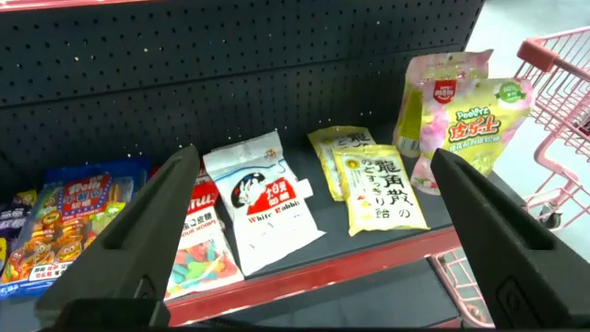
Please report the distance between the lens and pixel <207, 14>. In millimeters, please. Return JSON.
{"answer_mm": 456}
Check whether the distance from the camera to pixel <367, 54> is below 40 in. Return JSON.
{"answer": true}
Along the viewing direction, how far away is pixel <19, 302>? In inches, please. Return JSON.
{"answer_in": 16.2}
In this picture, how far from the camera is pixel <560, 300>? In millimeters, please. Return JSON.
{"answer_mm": 67}
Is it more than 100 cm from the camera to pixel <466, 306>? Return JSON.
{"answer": false}
